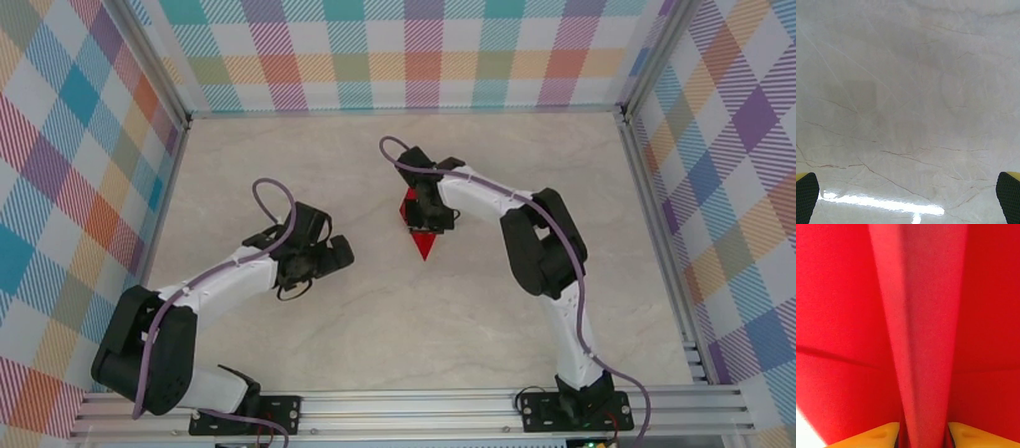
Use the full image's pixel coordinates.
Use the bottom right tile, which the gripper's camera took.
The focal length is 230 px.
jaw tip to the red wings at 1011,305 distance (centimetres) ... 6
